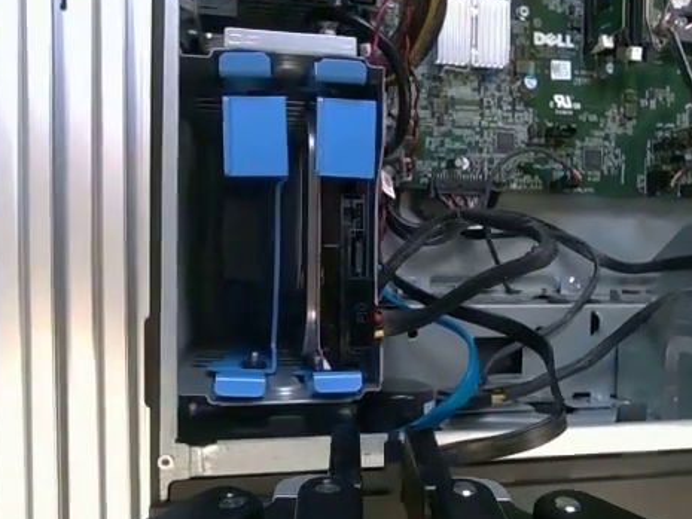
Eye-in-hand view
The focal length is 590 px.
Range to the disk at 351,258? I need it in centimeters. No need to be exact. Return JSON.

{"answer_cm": 20}

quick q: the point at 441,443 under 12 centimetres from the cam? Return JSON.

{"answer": false}

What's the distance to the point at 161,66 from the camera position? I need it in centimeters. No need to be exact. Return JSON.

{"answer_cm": 18}

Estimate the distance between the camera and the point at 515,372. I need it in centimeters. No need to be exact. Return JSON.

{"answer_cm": 27}

